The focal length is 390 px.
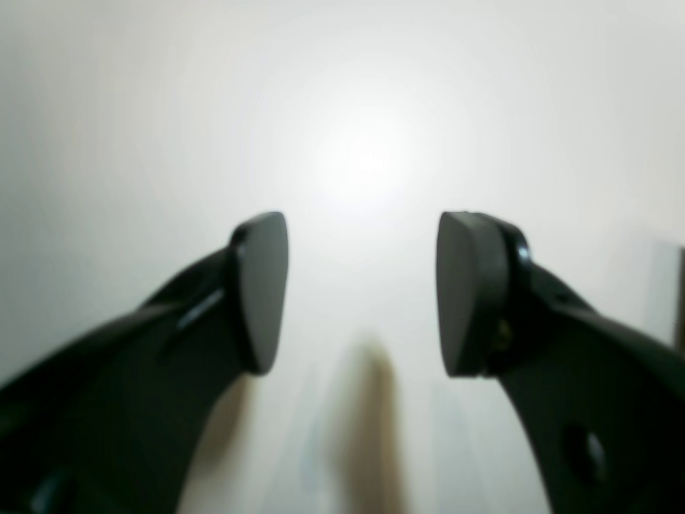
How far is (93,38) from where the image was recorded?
18.2 centimetres

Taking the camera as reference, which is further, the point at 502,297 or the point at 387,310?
the point at 387,310

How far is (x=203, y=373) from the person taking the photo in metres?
0.08

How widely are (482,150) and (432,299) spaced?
0.08 metres

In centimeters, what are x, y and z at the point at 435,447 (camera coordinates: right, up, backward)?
(3.7, -7.4, -14.9)

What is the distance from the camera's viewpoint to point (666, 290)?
0.18 m

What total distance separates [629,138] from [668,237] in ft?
0.19

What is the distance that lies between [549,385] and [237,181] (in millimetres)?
142

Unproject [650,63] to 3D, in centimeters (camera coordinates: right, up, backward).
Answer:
(18.1, 11.4, -21.5)

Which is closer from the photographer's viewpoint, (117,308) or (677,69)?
(117,308)

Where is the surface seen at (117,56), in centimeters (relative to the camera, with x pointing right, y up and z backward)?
(-10.1, 9.0, -18.1)

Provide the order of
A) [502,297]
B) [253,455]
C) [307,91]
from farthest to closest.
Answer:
[307,91] > [253,455] > [502,297]

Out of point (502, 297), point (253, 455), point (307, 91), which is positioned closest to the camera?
point (502, 297)

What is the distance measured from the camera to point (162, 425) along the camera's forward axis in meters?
0.07

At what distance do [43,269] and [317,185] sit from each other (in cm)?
11.1

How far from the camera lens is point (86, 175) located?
0.17 m

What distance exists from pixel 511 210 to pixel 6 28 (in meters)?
0.24

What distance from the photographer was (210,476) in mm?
140

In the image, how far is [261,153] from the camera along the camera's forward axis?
0.18m

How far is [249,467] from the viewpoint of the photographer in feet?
0.46

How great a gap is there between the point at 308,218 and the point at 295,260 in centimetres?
1.9

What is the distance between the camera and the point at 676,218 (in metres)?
0.19
